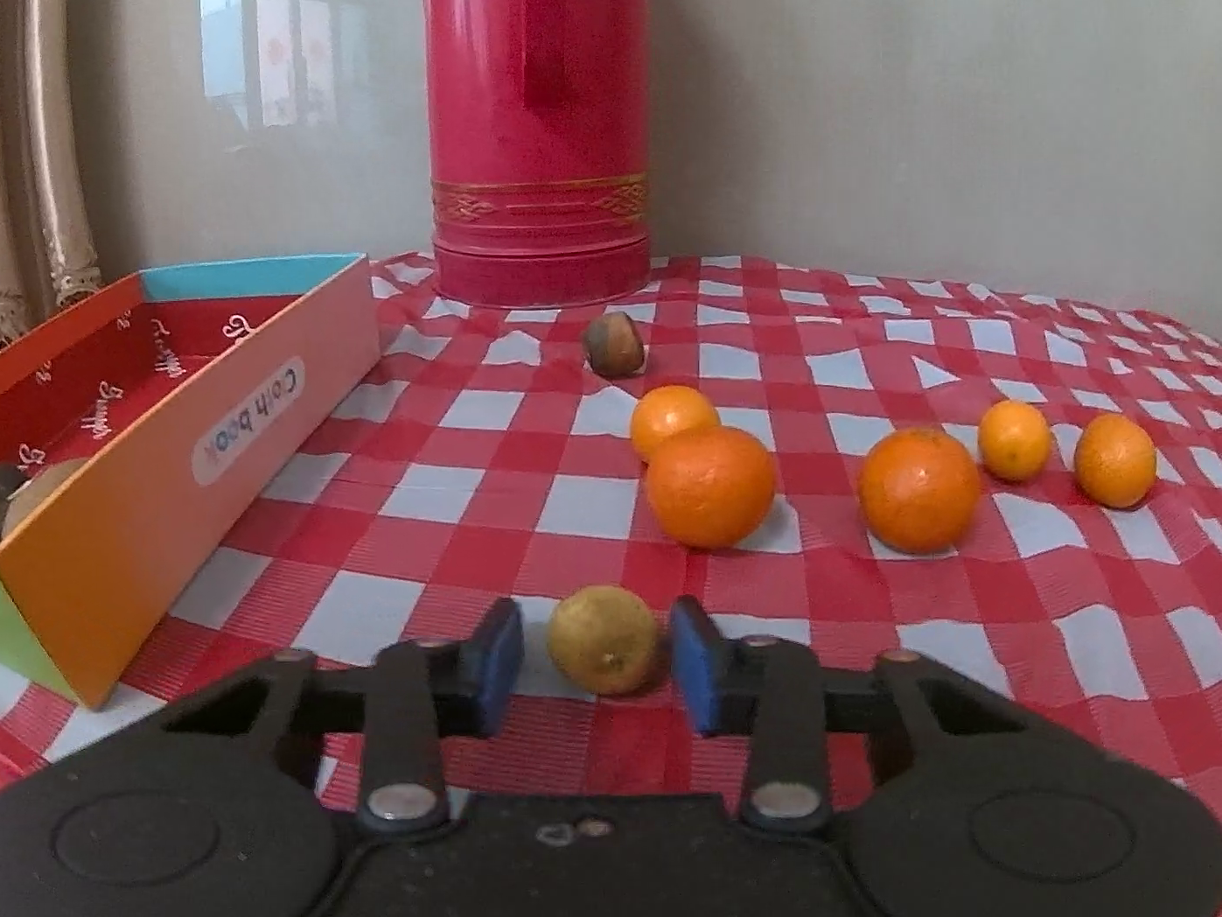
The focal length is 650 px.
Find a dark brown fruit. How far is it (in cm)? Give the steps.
Pixel: (614, 343)
Edge pixels: (598, 317), (627, 378)
Size in pixels = sqrt((627 - 598)^2 + (378 - 317)^2) = 68 px
Physical size: about 3.1 cm
Depth = focal length * physical size / size in pixels = 650 * 3.1 / 68 = 29.6 cm
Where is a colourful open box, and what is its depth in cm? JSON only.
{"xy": [176, 472], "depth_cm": 17.2}
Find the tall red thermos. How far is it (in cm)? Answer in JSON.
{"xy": [539, 86], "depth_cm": 31.6}
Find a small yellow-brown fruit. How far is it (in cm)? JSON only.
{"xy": [605, 640], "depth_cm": 14.2}
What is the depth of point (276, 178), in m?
0.516
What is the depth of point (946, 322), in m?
0.349
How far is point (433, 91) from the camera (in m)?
0.356
